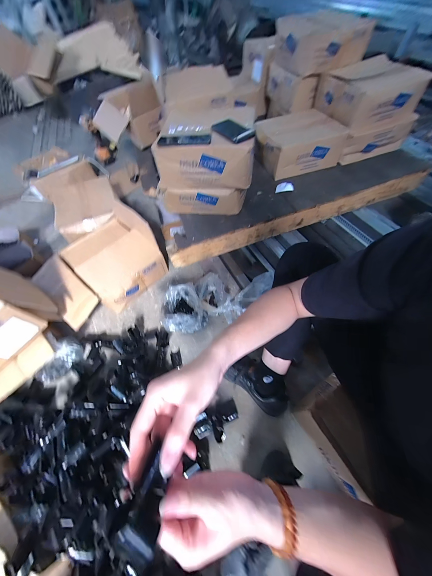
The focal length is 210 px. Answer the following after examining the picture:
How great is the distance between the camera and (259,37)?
1.47 meters

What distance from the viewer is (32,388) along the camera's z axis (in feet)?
2.20

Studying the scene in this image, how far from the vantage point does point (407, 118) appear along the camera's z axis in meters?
1.00

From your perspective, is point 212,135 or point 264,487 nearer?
point 264,487

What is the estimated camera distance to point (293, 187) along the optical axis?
888 mm

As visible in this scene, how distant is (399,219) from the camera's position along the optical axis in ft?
3.74

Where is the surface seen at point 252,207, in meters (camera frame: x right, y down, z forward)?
(0.149, -0.331, 0.856)

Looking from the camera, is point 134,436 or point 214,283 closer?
point 134,436

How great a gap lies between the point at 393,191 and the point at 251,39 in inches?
59.85

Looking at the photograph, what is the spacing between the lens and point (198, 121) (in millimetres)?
1049

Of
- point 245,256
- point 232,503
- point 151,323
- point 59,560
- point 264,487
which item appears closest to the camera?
point 232,503

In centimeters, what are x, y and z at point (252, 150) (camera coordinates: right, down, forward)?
(10.8, -40.9, 61.5)

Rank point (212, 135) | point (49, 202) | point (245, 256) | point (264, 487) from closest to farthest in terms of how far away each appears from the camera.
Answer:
point (264, 487), point (212, 135), point (245, 256), point (49, 202)

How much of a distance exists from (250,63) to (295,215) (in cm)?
115.8

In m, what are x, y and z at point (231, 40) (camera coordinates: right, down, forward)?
(0.123, -2.021, 1.691)

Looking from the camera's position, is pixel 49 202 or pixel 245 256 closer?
pixel 245 256

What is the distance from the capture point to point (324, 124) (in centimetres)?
94.0

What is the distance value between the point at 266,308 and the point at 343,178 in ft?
3.12

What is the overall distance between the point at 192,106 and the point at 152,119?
24.5 cm

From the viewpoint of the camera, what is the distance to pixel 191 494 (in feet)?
0.67

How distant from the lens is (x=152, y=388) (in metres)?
0.24

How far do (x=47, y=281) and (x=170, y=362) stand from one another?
1.834 ft

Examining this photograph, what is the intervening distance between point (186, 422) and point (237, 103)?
1.58 metres
